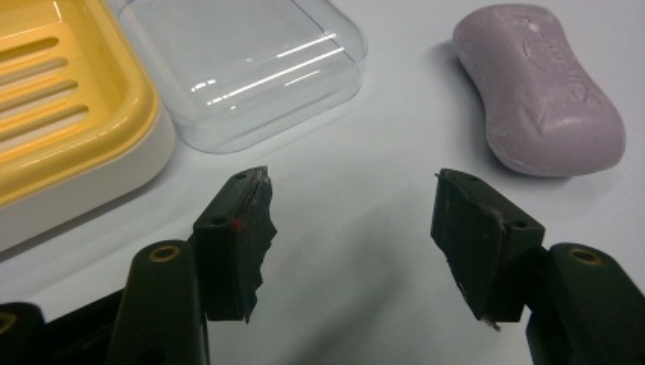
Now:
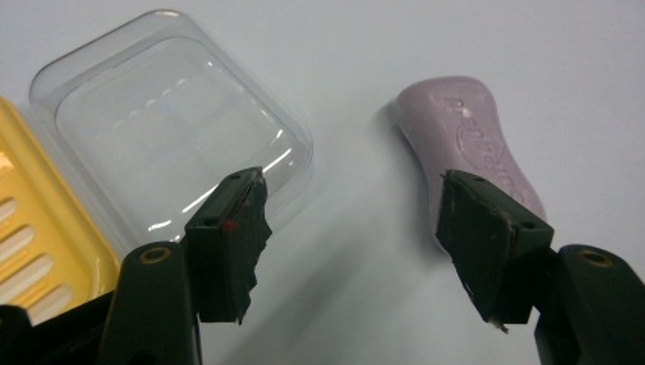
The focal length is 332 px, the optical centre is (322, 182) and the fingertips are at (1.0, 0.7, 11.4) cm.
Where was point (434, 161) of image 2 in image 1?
[495, 71]
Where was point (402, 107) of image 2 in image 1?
[462, 28]
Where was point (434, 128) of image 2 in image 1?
[497, 38]
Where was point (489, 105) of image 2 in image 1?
[556, 26]
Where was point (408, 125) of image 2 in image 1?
[467, 43]
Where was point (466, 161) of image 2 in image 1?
[534, 65]
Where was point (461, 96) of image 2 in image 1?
[528, 14]
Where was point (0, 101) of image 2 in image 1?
out of view
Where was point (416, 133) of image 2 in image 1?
[476, 48]
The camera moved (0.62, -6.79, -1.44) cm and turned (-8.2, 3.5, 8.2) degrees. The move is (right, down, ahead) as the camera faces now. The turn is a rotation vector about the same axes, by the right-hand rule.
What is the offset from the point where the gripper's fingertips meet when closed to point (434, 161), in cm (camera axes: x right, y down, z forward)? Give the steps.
Match in image 1: (495, 71)
Lens distortion: small
With the camera's turn undone = (495, 71) rotated by (8.2, -3.5, -8.2) degrees = (459, -4)
Disparity in y = -4 - 161 = -165 px
Pixels from centre = -4 - 182 = -186 px
Depth = (focal length * move down - pixels from centre * move ahead) / disparity = (332 * (-6.79) - (-186) * (-1.44)) / (-165) = (-2254.28 - 267.84) / (-165) = -2522.12 / (-165) = 15.3 cm
Right of the camera = (x - centre x) * depth / focal length = (434 - 322) * 15.3 / 332 = 5.2 cm
Down from the camera = (y - centre y) * depth / focal length = (161 - 182) * 15.3 / 332 = -1.0 cm
From the fingertips = (right, down, depth) - fingertips = (5.2, -1.0, 15.3) - (1.0, 0.7, 11.4) = (4.2, -1.7, 3.9) cm
If I closed now, would that point be between the fingertips? no
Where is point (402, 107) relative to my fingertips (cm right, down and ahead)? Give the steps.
Match in image 1: (462, 28)
Lens distortion: small
With the camera's turn undone = (462, 28) rotated by (8.2, -3.5, -8.2) degrees = (421, -49)
Disparity in y = -49 - 107 = -156 px
Pixels from centre = -49 - 182 = -231 px
Depth = (focal length * move down - pixels from centre * move ahead) / disparity = (332 * (-6.79) - (-231) * (-1.44)) / (-156) = (-2254.28 - 332.64) / (-156) = -2586.92 / (-156) = 16.6 cm
Right of the camera = (x - centre x) * depth / focal length = (402 - 322) * 16.6 / 332 = 4.0 cm
Down from the camera = (y - centre y) * depth / focal length = (107 - 182) * 16.6 / 332 = -3.8 cm
From the fingertips = (right, down, depth) - fingertips = (4.0, -3.8, 16.6) - (1.0, 0.7, 11.4) = (3.0, -4.5, 5.2) cm
If I closed now, would that point be between the fingertips? no
